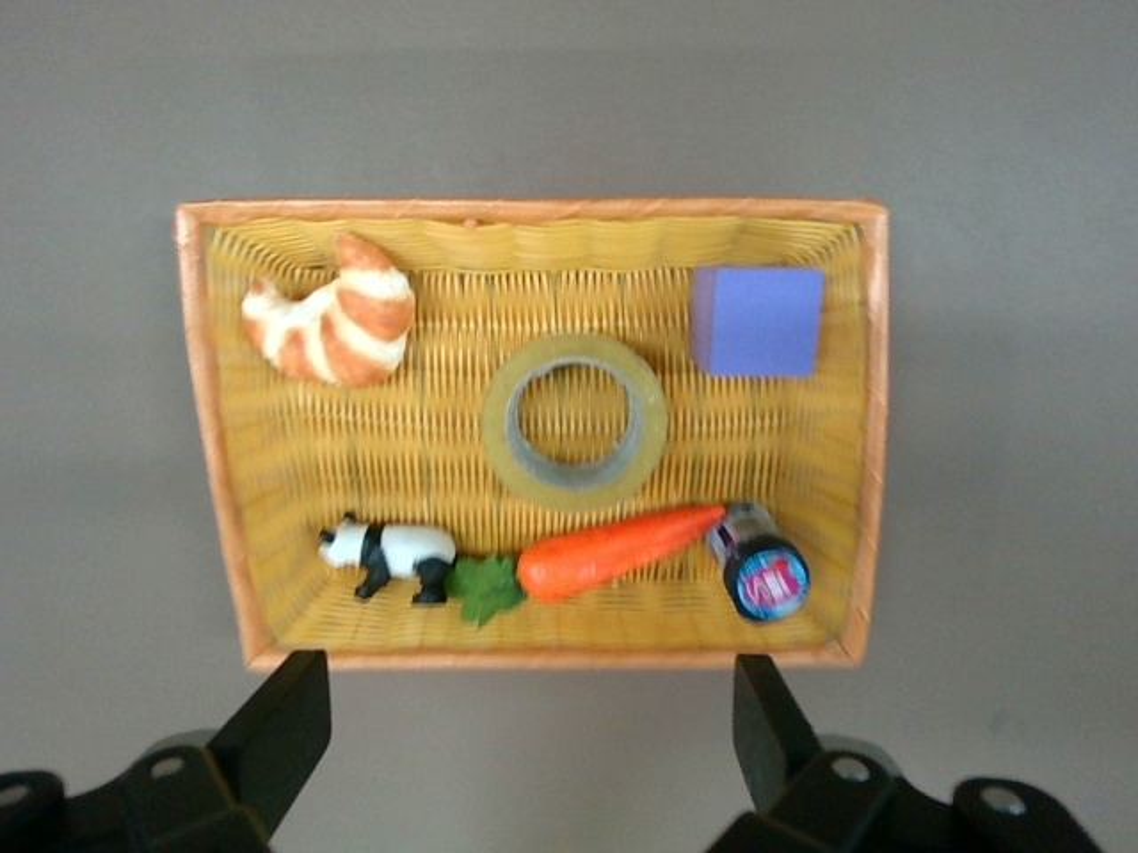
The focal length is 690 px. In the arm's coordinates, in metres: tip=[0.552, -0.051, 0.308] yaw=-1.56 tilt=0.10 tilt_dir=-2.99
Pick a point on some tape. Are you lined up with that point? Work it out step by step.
Tape: at (530, 475)
Going straight down, the gripper lands at: (553, 442)
Offset right in the image ≈ -0.013 m
Offset up in the image ≈ -0.011 m
Image right, in the arm's axes = (cos(yaw), sin(yaw)) = (cos(-1.56), sin(-1.56)) = (0.011, -1.000)
Image up, in the arm's axes = (-sin(yaw), cos(yaw)) = (1.000, 0.011)
Move = offset right × image right + offset up × image up = -0.013 × (0.011, -1.000) + (-0.011) × (1.000, 0.011) = (-0.011, 0.013) m
Target = tip + move = (0.552, -0.051) + (-0.011, 0.013) = (0.541, -0.038) m
Distance to move = √((-0.011)² + 0.013²) = 0.017 m
Lined up (within 0.02 m)? 0.017 < 0.02, so yes
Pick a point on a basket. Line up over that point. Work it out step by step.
Basket: at (507, 274)
Going straight down, the gripper lands at: (553, 442)
Offset right in the image ≈ -0.027 m
Offset up in the image ≈ 0.111 m
Image right, in the arm's axes = (cos(yaw), sin(yaw)) = (cos(-1.56), sin(-1.56)) = (0.011, -1.000)
Image up, in the arm's axes = (-sin(yaw), cos(yaw)) = (1.000, 0.011)
Move = offset right × image right + offset up × image up = -0.027 × (0.011, -1.000) + 0.111 × (1.000, 0.011) = (0.111, 0.028) m
Target = tip + move = (0.552, -0.051) + (0.111, 0.028) = (0.663, -0.023) m
Distance to move = √(0.111² + 0.028²) = 0.114 m
Lined up already (within 0.02 m)? 0.114 ≥ 0.02, so no
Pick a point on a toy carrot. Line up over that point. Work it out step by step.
Toy carrot: at (559, 567)
Going straight down, the gripper lands at: (553, 442)
Offset right in the image ≈ 0.003 m
Offset up in the image ≈ -0.079 m
Image right, in the arm's axes = (cos(yaw), sin(yaw)) = (cos(-1.56), sin(-1.56)) = (0.011, -1.000)
Image up, in the arm's axes = (-sin(yaw), cos(yaw)) = (1.000, 0.011)
Move = offset right × image right + offset up × image up = 0.003 × (0.011, -1.000) + (-0.079) × (1.000, 0.011) = (-0.079, -0.004) m
Target = tip + move = (0.552, -0.051) + (-0.079, -0.004) = (0.473, -0.055) m
Distance to move = √((-0.079)² + (-0.004)²) = 0.079 m
Lined up already (within 0.02 m)? 0.079 ≥ 0.02, so no
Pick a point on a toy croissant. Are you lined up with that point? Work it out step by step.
Toy croissant: at (342, 336)
Going straight down, the gripper lands at: (553, 442)
Offset right in the image ≈ -0.120 m
Offset up in the image ≈ 0.075 m
Image right, in the arm's axes = (cos(yaw), sin(yaw)) = (cos(-1.56), sin(-1.56)) = (0.011, -1.000)
Image up, in the arm's axes = (-sin(yaw), cos(yaw)) = (1.000, 0.011)
Move = offset right × image right + offset up × image up = -0.120 × (0.011, -1.000) + 0.075 × (1.000, 0.011) = (0.074, 0.121) m
Target = tip + move = (0.552, -0.051) + (0.074, 0.121) = (0.626, 0.070) m
Distance to move = √(0.074² + 0.121²) = 0.142 m
Lined up (within 0.02 m)? 0.142 ≥ 0.02, so no
